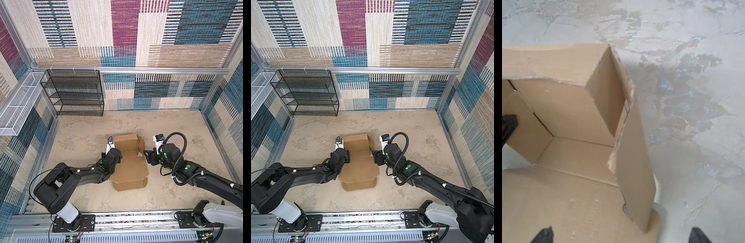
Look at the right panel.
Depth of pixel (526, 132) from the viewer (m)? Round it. Roughly 0.28 m from the viewpoint.
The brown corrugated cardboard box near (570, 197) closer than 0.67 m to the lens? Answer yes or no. Yes.
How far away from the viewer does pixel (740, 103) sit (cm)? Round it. It's 28 cm away.
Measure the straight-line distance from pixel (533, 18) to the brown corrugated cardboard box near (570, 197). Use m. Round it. roughly 0.44 m
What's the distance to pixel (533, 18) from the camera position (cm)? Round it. It's about 52 cm away.
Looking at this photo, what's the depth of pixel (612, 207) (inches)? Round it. The depth is 10 in.
